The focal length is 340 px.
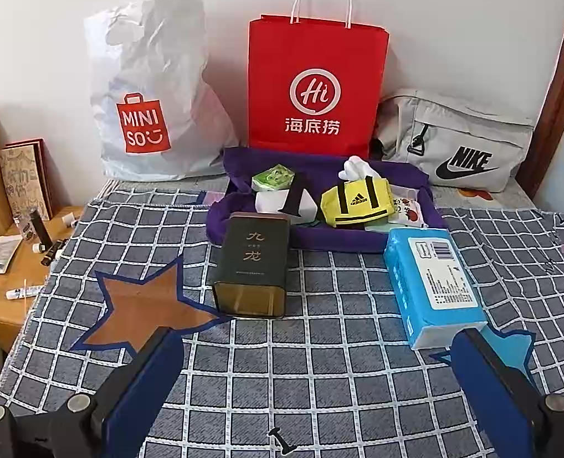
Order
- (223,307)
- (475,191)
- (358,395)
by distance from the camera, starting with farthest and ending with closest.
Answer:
(475,191), (223,307), (358,395)

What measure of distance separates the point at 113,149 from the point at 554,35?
3.242 ft

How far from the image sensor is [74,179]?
0.780 m

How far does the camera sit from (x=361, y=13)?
55.0cm

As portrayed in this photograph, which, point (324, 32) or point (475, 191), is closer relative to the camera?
point (324, 32)

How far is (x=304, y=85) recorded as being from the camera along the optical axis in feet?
1.762

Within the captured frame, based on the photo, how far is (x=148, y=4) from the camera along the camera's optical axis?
361 mm

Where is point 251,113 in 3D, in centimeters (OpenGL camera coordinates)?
(-5.7, 20.4, -58.1)

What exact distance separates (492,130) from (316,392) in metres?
0.590

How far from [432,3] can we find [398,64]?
6.15 inches

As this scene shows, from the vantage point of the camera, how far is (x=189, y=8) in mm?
392

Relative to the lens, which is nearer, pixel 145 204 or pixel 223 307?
pixel 223 307

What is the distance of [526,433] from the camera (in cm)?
5.3

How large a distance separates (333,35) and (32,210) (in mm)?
720

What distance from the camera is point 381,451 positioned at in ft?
0.897

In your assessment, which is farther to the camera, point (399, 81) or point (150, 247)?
point (399, 81)

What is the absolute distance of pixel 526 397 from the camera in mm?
62

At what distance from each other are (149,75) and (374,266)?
0.430 m

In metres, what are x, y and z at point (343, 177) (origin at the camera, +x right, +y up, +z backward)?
(0.109, 0.092, -0.598)

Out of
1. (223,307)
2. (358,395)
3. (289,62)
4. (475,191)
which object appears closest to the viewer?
(358,395)

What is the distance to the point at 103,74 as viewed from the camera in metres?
0.441

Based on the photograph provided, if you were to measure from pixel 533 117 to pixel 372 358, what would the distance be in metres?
0.762

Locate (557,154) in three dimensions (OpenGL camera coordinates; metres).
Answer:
(0.697, 0.200, -0.645)
